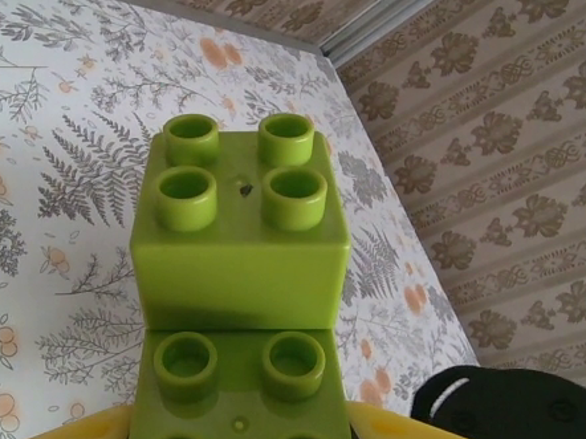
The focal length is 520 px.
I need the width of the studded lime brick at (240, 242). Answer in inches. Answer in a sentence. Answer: For the studded lime brick at (240, 242), the width is 1.2 in.
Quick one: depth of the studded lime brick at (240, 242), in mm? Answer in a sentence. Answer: The distance from the camera to the studded lime brick at (240, 242) is 72 mm.
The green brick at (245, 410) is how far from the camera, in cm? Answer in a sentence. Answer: The range from the camera to the green brick at (245, 410) is 7.5 cm.
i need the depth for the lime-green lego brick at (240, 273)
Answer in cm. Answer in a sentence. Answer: From the viewpoint of this photo, the lime-green lego brick at (240, 273) is 7.6 cm away.
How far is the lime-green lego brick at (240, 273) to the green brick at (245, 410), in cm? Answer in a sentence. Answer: A string stretched from the lime-green lego brick at (240, 273) to the green brick at (245, 410) would measure 2.0 cm.
